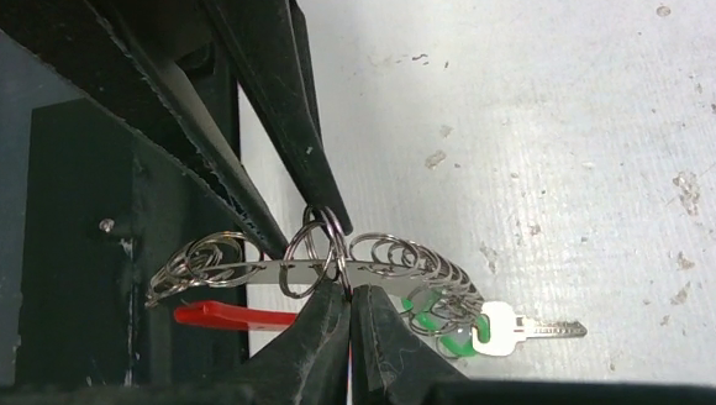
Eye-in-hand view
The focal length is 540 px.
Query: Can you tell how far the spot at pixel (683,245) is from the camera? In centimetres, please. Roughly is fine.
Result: It's roughly 25 cm from the lens.
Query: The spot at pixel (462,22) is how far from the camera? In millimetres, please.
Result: Around 308 mm.
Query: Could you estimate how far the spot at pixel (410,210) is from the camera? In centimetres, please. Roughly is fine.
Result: Approximately 28 cm.
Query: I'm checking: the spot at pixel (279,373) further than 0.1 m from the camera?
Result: no
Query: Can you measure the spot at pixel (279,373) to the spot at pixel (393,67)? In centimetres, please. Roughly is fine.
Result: They're about 25 cm apart.
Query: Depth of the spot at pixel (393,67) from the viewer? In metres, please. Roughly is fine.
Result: Approximately 0.31 m.
